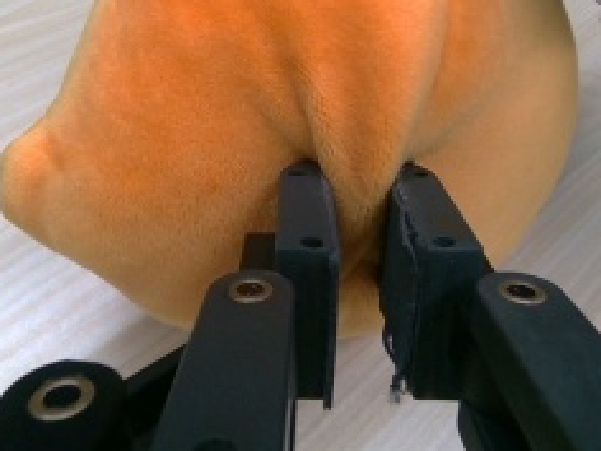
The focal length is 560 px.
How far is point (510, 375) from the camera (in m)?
0.06
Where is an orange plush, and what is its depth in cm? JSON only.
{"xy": [329, 21], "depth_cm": 10.2}
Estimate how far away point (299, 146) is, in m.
0.10
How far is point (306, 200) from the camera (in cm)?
9.0
